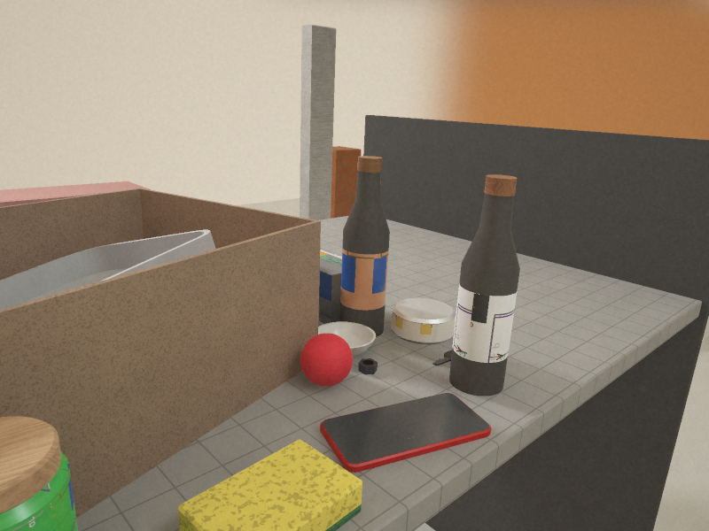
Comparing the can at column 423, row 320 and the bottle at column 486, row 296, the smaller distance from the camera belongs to the bottle.
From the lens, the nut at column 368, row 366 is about 61 centimeters away.
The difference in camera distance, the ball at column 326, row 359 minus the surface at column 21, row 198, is -146 centimeters.
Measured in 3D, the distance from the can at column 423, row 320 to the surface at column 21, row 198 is 191 centimeters.
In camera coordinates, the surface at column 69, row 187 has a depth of 228 centimeters.
